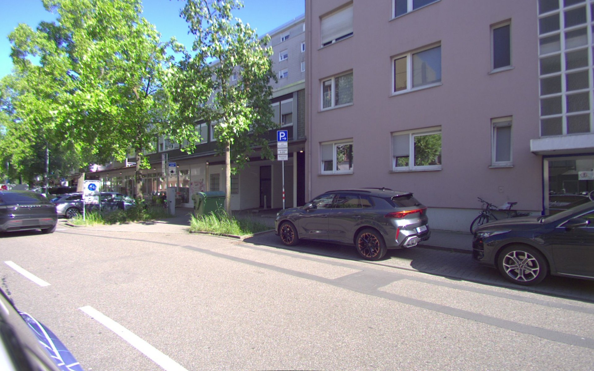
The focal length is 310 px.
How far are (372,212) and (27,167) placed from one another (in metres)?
44.4

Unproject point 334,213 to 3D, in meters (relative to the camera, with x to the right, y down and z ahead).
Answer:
(1.07, 0.71, 7.71)

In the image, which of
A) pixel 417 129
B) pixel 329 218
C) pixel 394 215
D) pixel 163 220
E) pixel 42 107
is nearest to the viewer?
pixel 394 215

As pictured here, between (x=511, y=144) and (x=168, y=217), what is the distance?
16.2 meters

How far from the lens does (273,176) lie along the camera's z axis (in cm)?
2250

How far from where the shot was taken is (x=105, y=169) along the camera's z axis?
113 ft

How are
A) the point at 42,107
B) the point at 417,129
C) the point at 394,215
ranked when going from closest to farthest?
the point at 394,215, the point at 417,129, the point at 42,107

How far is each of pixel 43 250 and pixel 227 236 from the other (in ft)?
16.8

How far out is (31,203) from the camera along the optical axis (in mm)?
10354

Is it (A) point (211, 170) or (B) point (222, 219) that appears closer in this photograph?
(B) point (222, 219)

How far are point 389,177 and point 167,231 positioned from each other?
9.12m

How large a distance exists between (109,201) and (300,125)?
35.6 ft

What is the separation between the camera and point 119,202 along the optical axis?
1808cm

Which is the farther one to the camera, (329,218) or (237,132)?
(237,132)

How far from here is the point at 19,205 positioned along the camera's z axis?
33.1 ft

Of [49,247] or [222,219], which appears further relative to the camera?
[222,219]

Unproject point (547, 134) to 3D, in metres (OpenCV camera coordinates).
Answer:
(6.90, -1.31, 8.35)

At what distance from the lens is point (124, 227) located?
14361mm

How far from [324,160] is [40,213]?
1064cm

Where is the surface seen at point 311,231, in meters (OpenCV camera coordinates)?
(0.49, 1.21, 8.13)

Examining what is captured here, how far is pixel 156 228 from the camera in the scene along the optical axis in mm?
13720

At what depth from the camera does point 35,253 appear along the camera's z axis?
804 cm

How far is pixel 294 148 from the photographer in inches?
609
